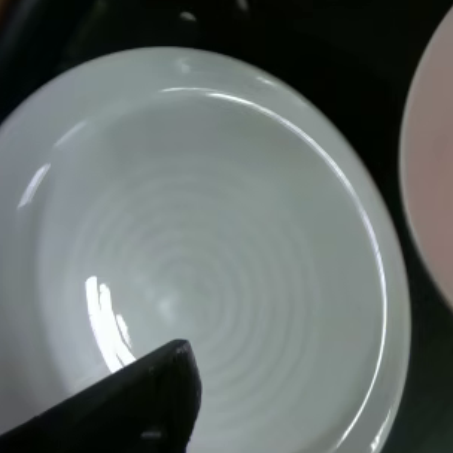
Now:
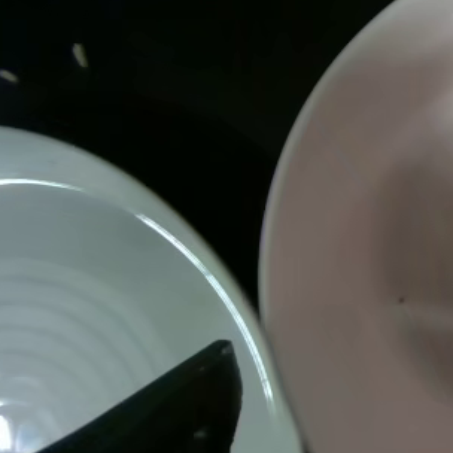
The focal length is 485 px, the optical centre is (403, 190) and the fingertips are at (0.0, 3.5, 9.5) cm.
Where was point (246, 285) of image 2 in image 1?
[379, 181]
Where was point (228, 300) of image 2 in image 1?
[350, 186]
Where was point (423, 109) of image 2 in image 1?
out of view
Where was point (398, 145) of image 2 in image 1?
out of view
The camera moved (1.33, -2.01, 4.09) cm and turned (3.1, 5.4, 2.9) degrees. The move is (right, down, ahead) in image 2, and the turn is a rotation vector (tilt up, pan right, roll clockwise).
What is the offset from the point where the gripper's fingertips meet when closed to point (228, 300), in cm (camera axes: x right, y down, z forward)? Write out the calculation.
Match in image 1: (350, 186)
Lens distortion: small
With the camera's turn undone = (350, 186) rotated by (-3.1, -5.4, -2.9) degrees = (304, 216)
Disparity in y = 216 - 300 = -84 px
Pixels from centre = 216 - 190 = 26 px
Depth = (focal length * move down - pixels from centre * move ahead) / disparity = (485 * (-2.01) - 26 * 4.09) / (-84) = (-974.85 - 106.34) / (-84) = -1081.19 / (-84) = 12.9 cm
Right of the camera = (x - centre x) * depth / focal length = (228 - 403) * 12.9 / 485 = -4.7 cm
Down from the camera = (y - centre y) * depth / focal length = (300 - 190) * 12.9 / 485 = 2.9 cm
From the fingertips = (right, down, depth) - fingertips = (-4.7, 2.9, 12.9) - (0.0, 3.5, 9.5) = (-4.7, -0.6, 3.4) cm
Would the fingertips close on that exact spot? no
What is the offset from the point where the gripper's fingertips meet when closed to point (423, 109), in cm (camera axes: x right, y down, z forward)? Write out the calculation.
Match in image 1: out of view, so can't triangulate
Estimated depth ~ 12.6 cm
Right of the camera = (x - centre x) * depth / focal length = (423 - 403) * 12.6 / 485 = 0.5 cm
Down from the camera = (y - centre y) * depth / focal length = (109 - 190) * 12.6 / 485 = -2.1 cm
From the fingertips = (right, down, depth) - fingertips = (0.5, -2.1, 12.6) - (0.0, 3.5, 9.5) = (0.5, -5.6, 3.1) cm
Would the fingertips close on that exact spot? no
